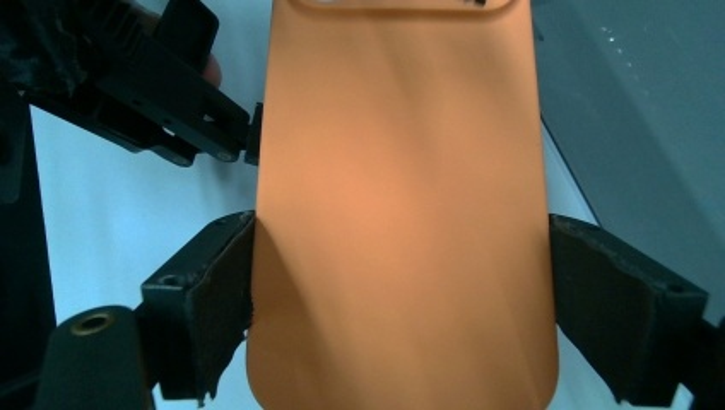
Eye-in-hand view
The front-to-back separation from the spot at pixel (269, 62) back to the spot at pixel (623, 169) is 7.0 cm.
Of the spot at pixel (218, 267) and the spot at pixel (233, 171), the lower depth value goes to the spot at pixel (218, 267).
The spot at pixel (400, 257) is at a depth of 8.0 cm.
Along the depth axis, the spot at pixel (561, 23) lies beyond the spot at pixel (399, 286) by 10.0 cm.
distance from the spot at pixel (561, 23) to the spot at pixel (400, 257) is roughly 16.6 cm
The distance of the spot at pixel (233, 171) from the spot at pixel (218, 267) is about 11.5 cm.
